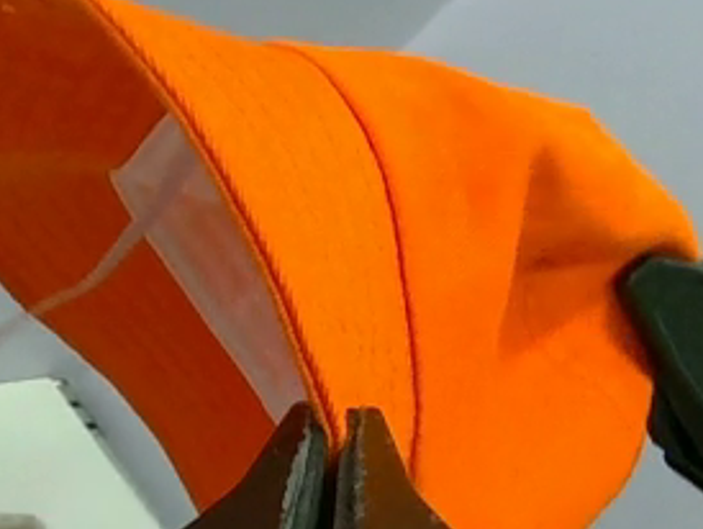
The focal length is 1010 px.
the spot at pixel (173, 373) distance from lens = 7.7 in.
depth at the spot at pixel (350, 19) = 34.3 in.
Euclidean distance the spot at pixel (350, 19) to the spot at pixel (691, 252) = 25.0 in.
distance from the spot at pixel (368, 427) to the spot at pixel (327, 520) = 1.0 in.
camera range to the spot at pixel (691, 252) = 11.0 in.
